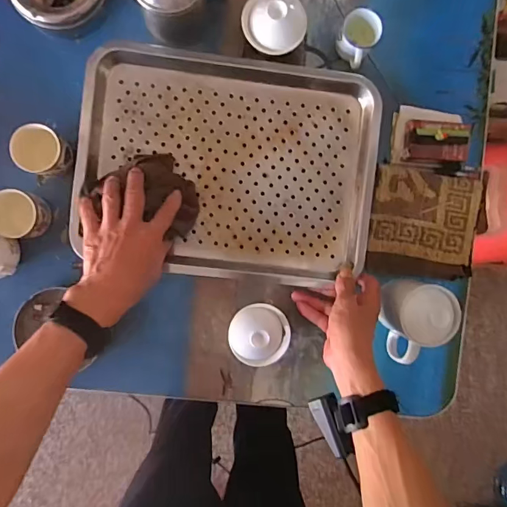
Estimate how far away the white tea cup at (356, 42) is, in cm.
56.8
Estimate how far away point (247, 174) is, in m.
0.54
